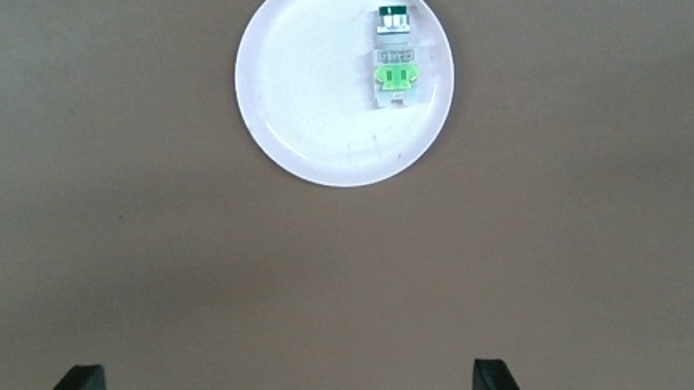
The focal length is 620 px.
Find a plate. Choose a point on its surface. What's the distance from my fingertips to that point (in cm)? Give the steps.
Where the fingertips would meet: pixel (293, 375), depth ≈ 16.4 cm
Plate: pixel (304, 61), depth ≈ 53.8 cm
Forward = object depth - fingertip depth = 53.8 - 16.4 = 37.4 cm
Right of the fingertips ≈ -1.4 cm
Down from the fingertips ≈ -13.1 cm
Distance = √(forward² + right² + down²) = √(37.4² + (-1.4)² + (-13.1)²) = 39.7 cm
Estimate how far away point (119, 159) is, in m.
0.556
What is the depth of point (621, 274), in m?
0.559
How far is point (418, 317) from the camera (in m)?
0.570
